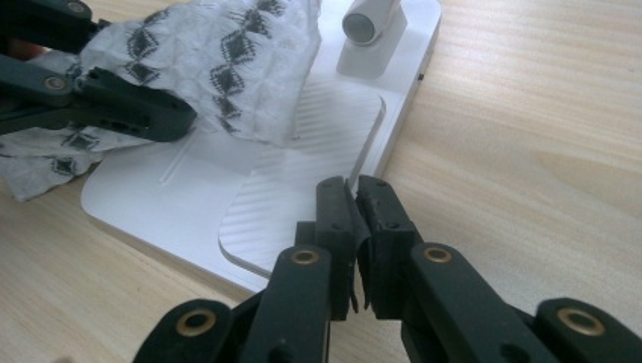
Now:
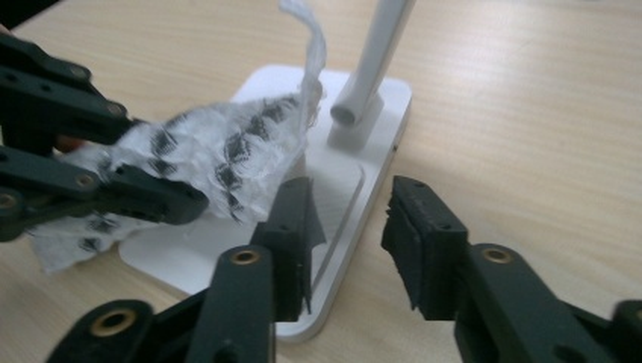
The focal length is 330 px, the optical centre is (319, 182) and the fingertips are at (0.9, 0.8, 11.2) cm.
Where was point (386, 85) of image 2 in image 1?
[410, 0]
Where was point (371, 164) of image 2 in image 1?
[393, 93]
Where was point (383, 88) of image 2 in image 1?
[406, 4]
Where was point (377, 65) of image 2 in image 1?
out of view
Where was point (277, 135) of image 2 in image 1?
[280, 31]
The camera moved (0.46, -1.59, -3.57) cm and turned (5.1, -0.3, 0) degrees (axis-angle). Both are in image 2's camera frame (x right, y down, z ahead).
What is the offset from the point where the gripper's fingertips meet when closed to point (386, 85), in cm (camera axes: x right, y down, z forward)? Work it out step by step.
In image 1: (410, 0)
Lens distortion: small
Corrected for the turn = (410, 0) rotated by (-5.1, 0.3, 0) degrees = (408, 36)
Shift in y = 36 − 85 = -49 px
Pixels from centre = 36 − 182 = -146 px
Depth = (focal length × move down − pixels from centre × move ahead) ÷ shift = (330 × (-1.59) − (-146) × (-3.57)) ÷ (-49) = (-524.7 − 521.22) ÷ (-49) = -1045.92 ÷ (-49) = 21.3 cm
Right of the camera = (x − centre x) × depth ÷ focal length = (386 − 319) × 21.3 ÷ 330 = 4.3 cm
Down from the camera = (y − centre y) × depth ÷ focal length = (85 − 182) × 21.3 ÷ 330 = -6.3 cm
From the fingertips = (right, down, depth) − fingertips = (4.3, -6.3, 21.3) − (0.9, 0.8, 11.2) = (3.4, -7.1, 10.1) cm
Between the fingers? no
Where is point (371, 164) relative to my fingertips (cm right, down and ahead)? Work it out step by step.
In image 1: (393, 93)
Lens distortion: small
Corrected for the turn = (393, 93) rotated by (-5.1, 0.3, 0) degrees = (393, 124)
Shift in y = 124 − 164 = -40 px
Pixels from centre = 124 − 182 = -58 px
Depth = (focal length × move down − pixels from centre × move ahead) ÷ shift = (330 × (-1.59) − (-58) × (-3.57)) ÷ (-40) = (-524.7 − 207.06) ÷ (-40) = -731.76 ÷ (-40) = 18.3 cm
Right of the camera = (x − centre x) × depth ÷ focal length = (371 − 319) × 18.3 ÷ 330 = 2.9 cm
Down from the camera = (y − centre y) × depth ÷ focal length = (164 − 182) × 18.3 ÷ 330 = -1.0 cm
From the fingertips = (right, down, depth) − fingertips = (2.9, -1.0, 18.3) − (0.9, 0.8, 11.2) = (2.0, -1.8, 7.1) cm
Between the fingers? no
